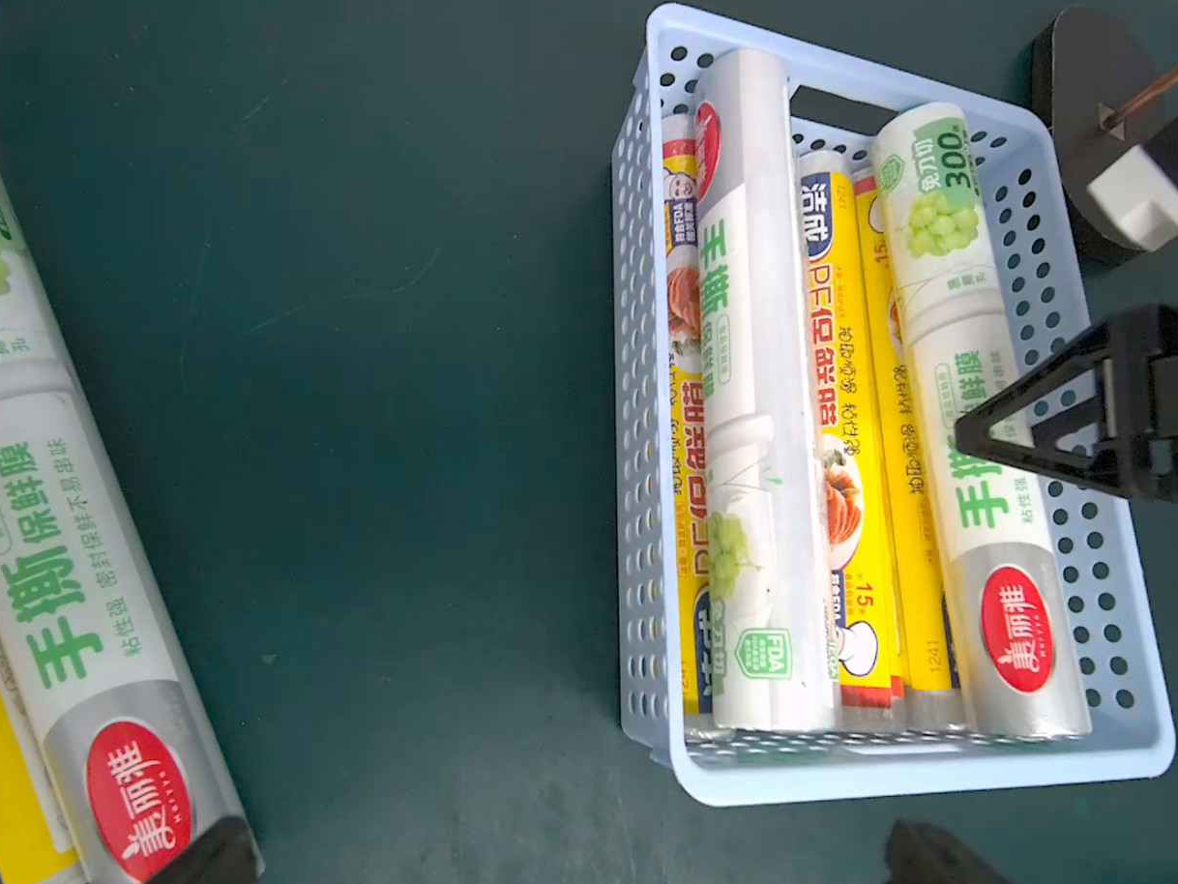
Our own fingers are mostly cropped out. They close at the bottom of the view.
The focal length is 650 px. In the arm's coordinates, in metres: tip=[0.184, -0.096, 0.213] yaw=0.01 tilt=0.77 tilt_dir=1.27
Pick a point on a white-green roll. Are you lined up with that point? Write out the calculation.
White-green roll: pixel (968, 494)
Spot straight below the gripper: (452, 745)
Error right in the picture ~ 0.228 m
Error up in the picture ~ 0.104 m
Picture right, in the arm's axes = (cos(yaw), sin(yaw)) = (cos(0.01), sin(0.01)) = (1.000, 0.010)
Picture up, in the arm's axes = (-sin(yaw), cos(yaw)) = (-0.010, 1.000)
Move = error right * picture right + error up * picture up = 0.228 * (1.000, 0.010) + 0.104 * (-0.010, 1.000) = (0.227, 0.106) m
Goal = tip + move = (0.184, -0.096) + (0.227, 0.106) = (0.411, 0.010) m
Distance to move = sqrt(0.227**2 + 0.106**2) = 0.251 m
Lined up (within 0.02 m)? 0.251 >= 0.02, so no
